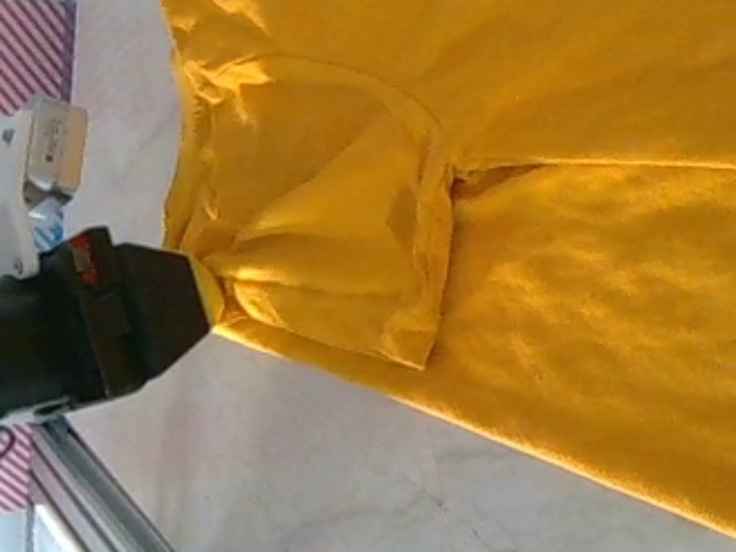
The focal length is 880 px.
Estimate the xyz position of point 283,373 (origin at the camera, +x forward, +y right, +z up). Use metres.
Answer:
(0.426, -0.041, -0.048)

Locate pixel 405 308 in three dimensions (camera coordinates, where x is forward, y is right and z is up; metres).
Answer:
(0.341, 0.014, -0.013)

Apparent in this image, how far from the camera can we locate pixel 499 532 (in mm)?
319

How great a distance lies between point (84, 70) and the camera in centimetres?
60.8

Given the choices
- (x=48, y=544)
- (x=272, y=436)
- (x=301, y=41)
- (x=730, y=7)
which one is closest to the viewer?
(x=730, y=7)

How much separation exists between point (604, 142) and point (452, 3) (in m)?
0.08

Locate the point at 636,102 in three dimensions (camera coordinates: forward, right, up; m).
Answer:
(0.264, 0.076, 0.049)

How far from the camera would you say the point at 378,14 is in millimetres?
344

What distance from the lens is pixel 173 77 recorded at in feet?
1.65

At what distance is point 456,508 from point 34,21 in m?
0.51

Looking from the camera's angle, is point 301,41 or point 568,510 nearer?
point 568,510

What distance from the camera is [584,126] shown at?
0.28 meters

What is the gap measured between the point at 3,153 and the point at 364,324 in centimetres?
16.4

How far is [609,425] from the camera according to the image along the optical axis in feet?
0.91

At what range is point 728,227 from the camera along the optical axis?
247 millimetres

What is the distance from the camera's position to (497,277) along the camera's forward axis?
311 mm

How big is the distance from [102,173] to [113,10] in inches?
4.13

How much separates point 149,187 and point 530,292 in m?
0.31

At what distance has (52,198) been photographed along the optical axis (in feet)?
1.19

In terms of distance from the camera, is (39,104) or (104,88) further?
(104,88)

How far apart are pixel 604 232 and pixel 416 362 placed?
0.305ft

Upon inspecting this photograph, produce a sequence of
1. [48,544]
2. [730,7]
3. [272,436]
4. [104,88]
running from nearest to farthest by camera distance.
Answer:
[730,7], [272,436], [104,88], [48,544]

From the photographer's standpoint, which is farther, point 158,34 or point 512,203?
point 158,34
